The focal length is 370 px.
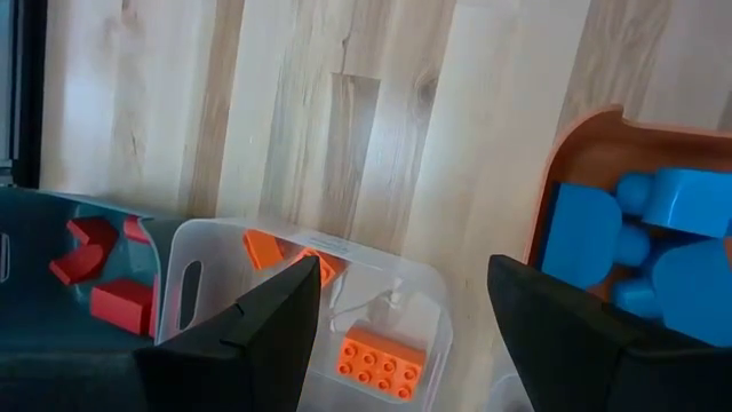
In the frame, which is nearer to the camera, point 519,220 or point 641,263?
point 641,263

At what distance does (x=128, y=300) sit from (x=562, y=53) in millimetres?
408

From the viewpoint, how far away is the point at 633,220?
229 mm

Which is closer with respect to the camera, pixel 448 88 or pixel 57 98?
pixel 448 88

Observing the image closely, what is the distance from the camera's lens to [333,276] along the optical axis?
11.62 inches

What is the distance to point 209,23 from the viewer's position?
32.0 cm

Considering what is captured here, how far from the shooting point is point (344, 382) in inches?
12.59

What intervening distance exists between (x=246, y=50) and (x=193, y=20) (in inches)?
2.40

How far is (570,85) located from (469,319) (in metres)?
0.183

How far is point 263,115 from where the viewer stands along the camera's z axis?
31.5 centimetres

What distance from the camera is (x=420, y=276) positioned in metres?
0.288

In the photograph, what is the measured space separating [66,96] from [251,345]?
45.0 cm

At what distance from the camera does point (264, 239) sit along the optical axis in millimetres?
287

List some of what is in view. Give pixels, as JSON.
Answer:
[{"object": "clear bin", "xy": [189, 287]}]

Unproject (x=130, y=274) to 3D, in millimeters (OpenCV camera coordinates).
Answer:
(-240, 65, 369)

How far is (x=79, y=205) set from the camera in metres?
0.361

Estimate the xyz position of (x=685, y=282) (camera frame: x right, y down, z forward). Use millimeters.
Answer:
(183, 42, 212)
